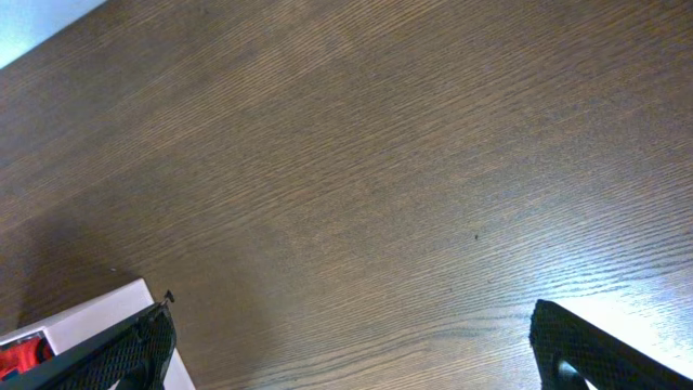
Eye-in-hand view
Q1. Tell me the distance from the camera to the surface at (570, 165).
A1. About 0.288m.

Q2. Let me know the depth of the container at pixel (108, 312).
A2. Around 0.311m.

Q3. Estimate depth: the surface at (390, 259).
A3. Estimated at 0.321m.

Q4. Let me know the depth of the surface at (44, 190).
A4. Around 0.375m.

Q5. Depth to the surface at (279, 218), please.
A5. It's about 0.335m away.

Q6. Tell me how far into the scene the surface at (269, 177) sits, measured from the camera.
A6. Roughly 0.332m from the viewpoint.

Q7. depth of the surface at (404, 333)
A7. Roughly 0.327m.

